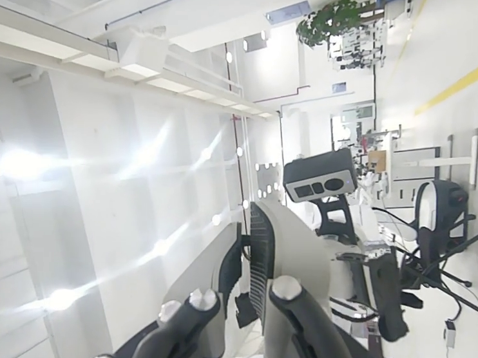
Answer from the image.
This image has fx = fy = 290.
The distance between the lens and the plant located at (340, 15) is 475 cm.
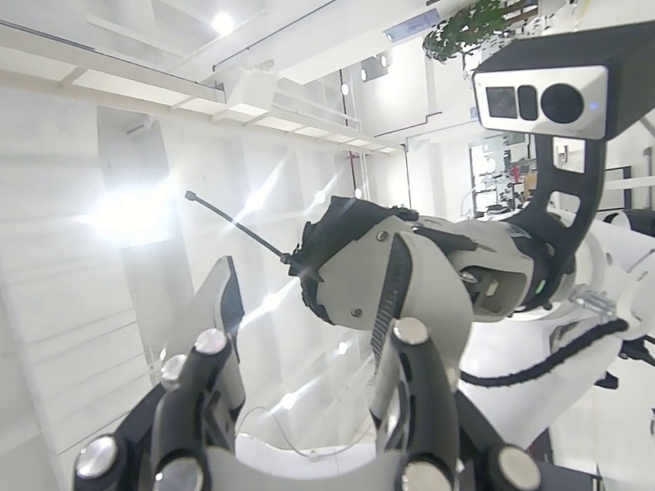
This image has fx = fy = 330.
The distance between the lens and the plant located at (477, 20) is 443 cm.
